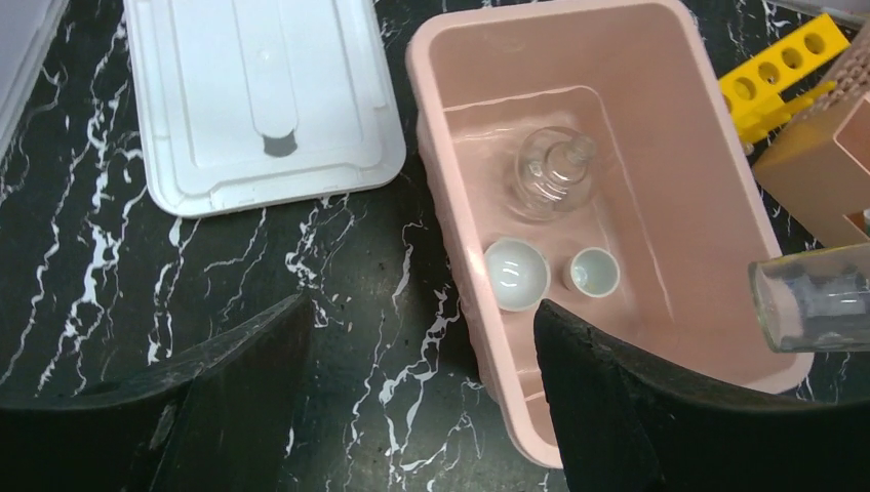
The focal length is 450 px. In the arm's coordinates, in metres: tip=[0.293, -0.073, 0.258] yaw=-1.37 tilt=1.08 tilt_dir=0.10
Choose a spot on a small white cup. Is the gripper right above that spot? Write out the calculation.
Small white cup: pixel (590, 276)
Going straight down, the gripper lands at: (375, 327)
Offset right in the image ≈ 0.188 m
Offset up in the image ≈ 0.044 m
Image right, in the arm's axes = (cos(yaw), sin(yaw)) = (cos(-1.37), sin(-1.37)) = (0.199, -0.980)
Image up, in the arm's axes = (-sin(yaw), cos(yaw)) = (0.980, 0.199)
Move = offset right × image right + offset up × image up = 0.188 × (0.199, -0.980) + 0.044 × (0.980, 0.199) = (0.081, -0.175) m
Goal = tip + move = (0.293, -0.073) + (0.081, -0.175) = (0.374, -0.248) m
Distance to move = √(0.081² + (-0.175)²) = 0.193 m
Lined up (within 0.02 m)? 0.193 ≥ 0.02, so no
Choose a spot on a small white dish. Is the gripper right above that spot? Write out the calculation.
Small white dish: pixel (517, 267)
Going straight down, the gripper lands at: (375, 327)
Offset right in the image ≈ 0.122 m
Offset up in the image ≈ 0.053 m
Image right, in the arm's axes = (cos(yaw), sin(yaw)) = (cos(-1.37), sin(-1.37)) = (0.199, -0.980)
Image up, in the arm's axes = (-sin(yaw), cos(yaw)) = (0.980, 0.199)
Move = offset right × image right + offset up × image up = 0.122 × (0.199, -0.980) + 0.053 × (0.980, 0.199) = (0.076, -0.109) m
Goal = tip + move = (0.293, -0.073) + (0.076, -0.109) = (0.369, -0.182) m
Distance to move = √(0.076² + (-0.109)²) = 0.133 m
Lined up (within 0.02 m)? 0.133 ≥ 0.02, so no
